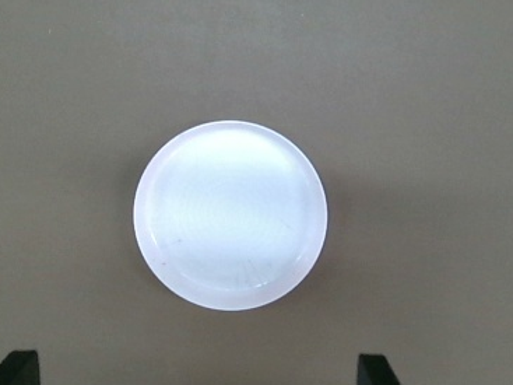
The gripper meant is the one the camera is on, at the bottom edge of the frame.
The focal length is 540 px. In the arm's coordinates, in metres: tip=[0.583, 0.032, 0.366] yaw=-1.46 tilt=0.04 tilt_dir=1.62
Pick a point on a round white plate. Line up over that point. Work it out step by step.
Round white plate: pixel (231, 199)
Where the gripper would land: (241, 189)
Offset right in the image: about -0.009 m
Offset up in the image: about -0.010 m
Image right, in the arm's axes = (cos(yaw), sin(yaw)) = (cos(-1.46), sin(-1.46)) = (0.111, -0.994)
Image up, in the arm's axes = (-sin(yaw), cos(yaw)) = (0.994, 0.111)
Move = offset right * image right + offset up * image up = -0.009 * (0.111, -0.994) + (-0.010) * (0.994, 0.111) = (-0.011, 0.008) m
New position = tip + move = (0.583, 0.032) + (-0.011, 0.008) = (0.572, 0.040) m
Length of the move = sqrt((-0.011)^2 + 0.008^2) = 0.014 m
Lined up already (within 0.02 m)? 0.014 < 0.02, so yes
